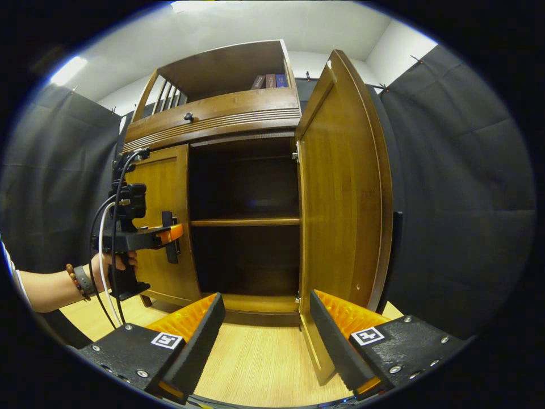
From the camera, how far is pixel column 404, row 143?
Its depth is about 31.2 in.
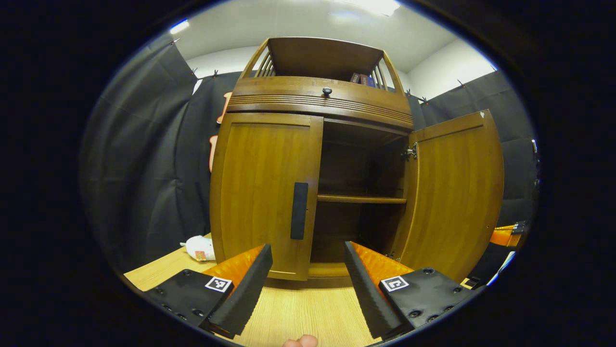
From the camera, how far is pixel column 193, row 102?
Its depth is about 30.9 in.
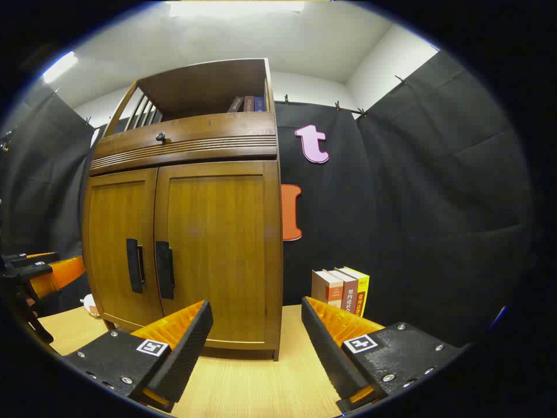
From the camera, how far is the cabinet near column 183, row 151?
Its depth is about 15.3 in.
